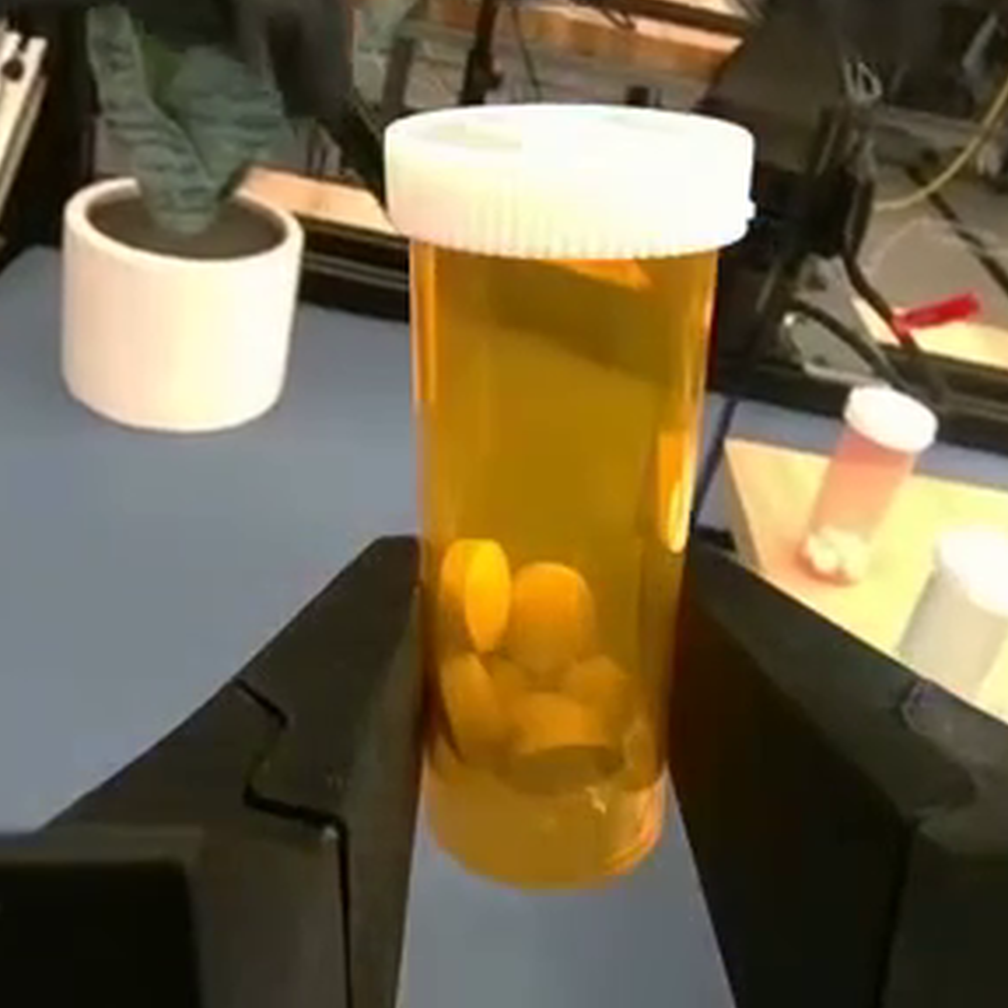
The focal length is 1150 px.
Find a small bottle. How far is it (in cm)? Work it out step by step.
Location: (890, 432)
Endpoints: (815, 570), (902, 395)
Size in the image = sqrt((902 - 815)^2 + (570 - 395)^2) = 195 px
True size ≈ 6.3 cm
Depth = focal length * true size / size in the image = 1150 * 6.3 / 195 = 37.2 cm
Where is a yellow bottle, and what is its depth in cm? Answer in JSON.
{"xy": [572, 208], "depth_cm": 7.7}
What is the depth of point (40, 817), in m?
0.292
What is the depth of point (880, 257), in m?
3.402
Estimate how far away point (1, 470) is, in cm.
41.7
